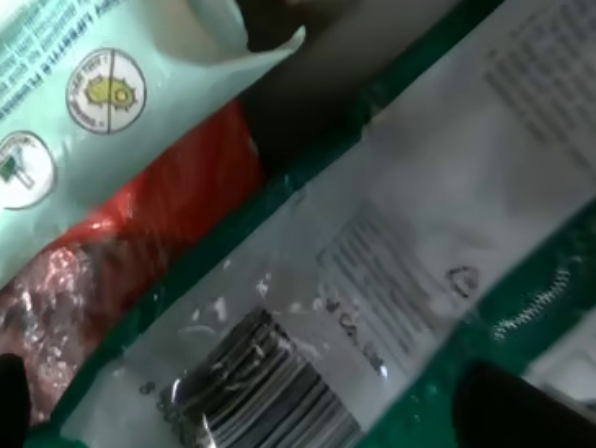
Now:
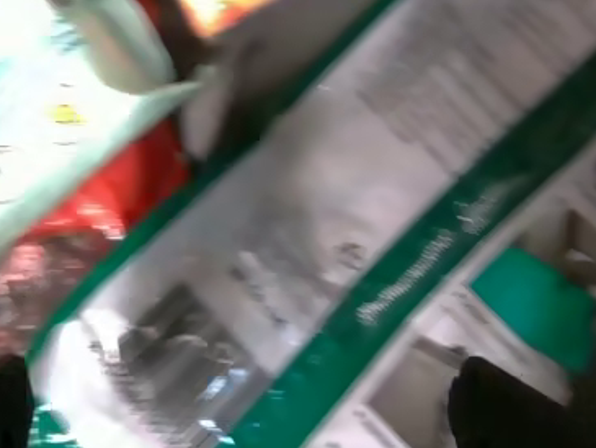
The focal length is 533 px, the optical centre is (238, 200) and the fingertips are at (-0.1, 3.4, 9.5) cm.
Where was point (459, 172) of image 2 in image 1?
out of view
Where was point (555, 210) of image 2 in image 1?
out of view
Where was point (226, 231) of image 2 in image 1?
[312, 246]
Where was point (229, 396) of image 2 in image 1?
out of view
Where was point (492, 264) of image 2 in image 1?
out of view
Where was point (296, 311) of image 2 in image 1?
[394, 349]
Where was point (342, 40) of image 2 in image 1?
[472, 3]
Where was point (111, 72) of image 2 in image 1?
[169, 35]
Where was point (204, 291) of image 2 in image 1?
[283, 322]
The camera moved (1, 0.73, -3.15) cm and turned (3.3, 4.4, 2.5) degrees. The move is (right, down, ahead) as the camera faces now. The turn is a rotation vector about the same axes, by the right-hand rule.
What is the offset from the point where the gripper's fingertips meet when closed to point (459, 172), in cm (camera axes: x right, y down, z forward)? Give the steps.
In image 1: out of view, so can't triangulate
Depth by eye ≈ 15.8 cm
Right of the camera = (x − centre x) × depth / focal length = (459 − 238) × 15.8 / 533 = 6.6 cm
Down from the camera = (y − centre y) × depth / focal length = (172 − 200) × 15.8 / 533 = -0.8 cm
From the fingertips = (right, down, depth) − fingertips = (6.6, -0.8, 15.8) − (-0.1, 3.4, 9.5) = (6.7, -4.2, 6.3) cm
Would closing now pinch that exact spot? no
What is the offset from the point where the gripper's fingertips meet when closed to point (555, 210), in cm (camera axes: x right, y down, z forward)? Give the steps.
In image 1: out of view, so can't triangulate
Depth by eye ≈ 15.5 cm
Right of the camera = (x − centre x) × depth / focal length = (555 − 238) × 15.5 / 533 = 9.2 cm
Down from the camera = (y − centre y) × depth / focal length = (210 − 200) × 15.5 / 533 = 0.3 cm
From the fingertips = (right, down, depth) − fingertips = (9.2, 0.3, 15.5) − (-0.1, 3.4, 9.5) = (9.3, -3.1, 6.0) cm
Would closing now pinch that exact spot? no
